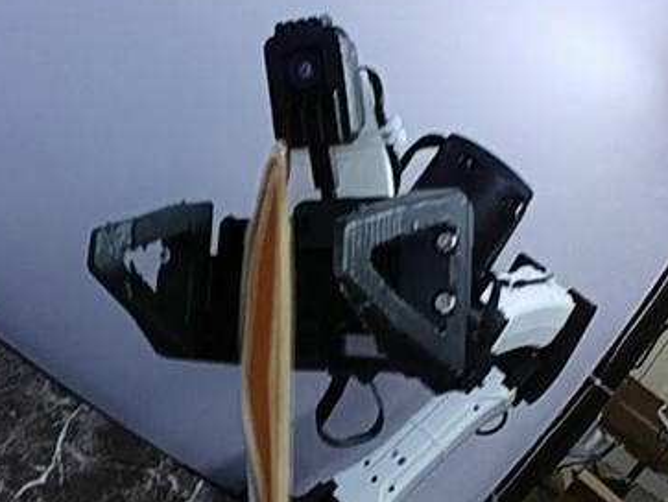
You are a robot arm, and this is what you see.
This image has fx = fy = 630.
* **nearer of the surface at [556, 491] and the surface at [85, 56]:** The surface at [85, 56].
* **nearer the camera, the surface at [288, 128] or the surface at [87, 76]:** The surface at [288, 128].
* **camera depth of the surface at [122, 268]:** 211 millimeters.
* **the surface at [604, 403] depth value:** 750 millimeters.
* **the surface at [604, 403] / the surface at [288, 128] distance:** 653 millimeters.
